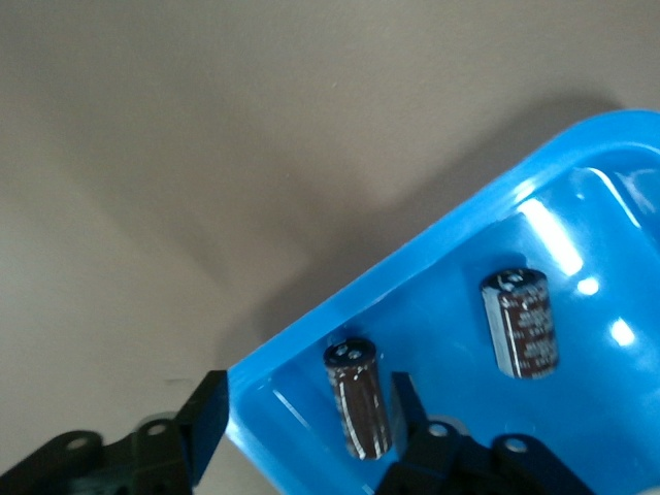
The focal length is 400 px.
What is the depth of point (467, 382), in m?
0.228
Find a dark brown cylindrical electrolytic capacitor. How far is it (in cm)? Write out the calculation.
Location: (352, 366)
Opposite edges: (347, 340), (367, 458)
Span in the image = √((367 − 347)² + (458 − 340)²) = 120 px
Real span ≈ 6.6 cm
Distance = focal length × real span ÷ span in the image = 400 × 6.6 ÷ 120 = 22.0 cm
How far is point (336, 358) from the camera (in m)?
0.214
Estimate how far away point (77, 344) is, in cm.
26.9
